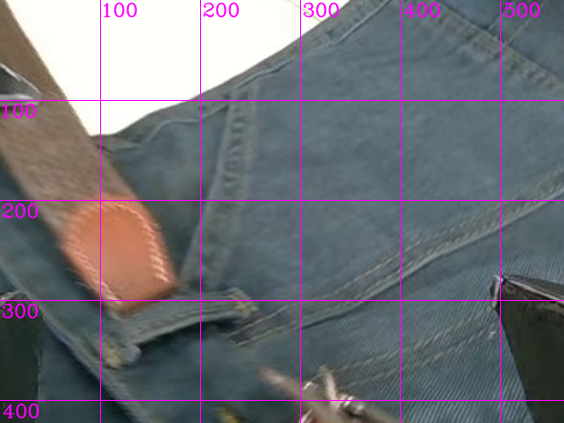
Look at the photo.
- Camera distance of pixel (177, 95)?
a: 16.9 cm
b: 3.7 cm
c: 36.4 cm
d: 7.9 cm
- c
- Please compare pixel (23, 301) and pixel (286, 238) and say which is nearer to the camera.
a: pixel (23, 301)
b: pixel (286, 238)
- a
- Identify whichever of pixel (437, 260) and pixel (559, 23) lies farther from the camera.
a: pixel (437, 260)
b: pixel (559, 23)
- b
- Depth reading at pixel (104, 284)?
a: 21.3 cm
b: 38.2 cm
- a
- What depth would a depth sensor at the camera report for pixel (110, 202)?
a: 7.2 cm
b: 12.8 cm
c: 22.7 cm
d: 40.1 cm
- c
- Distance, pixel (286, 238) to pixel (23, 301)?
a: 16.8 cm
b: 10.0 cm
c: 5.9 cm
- a
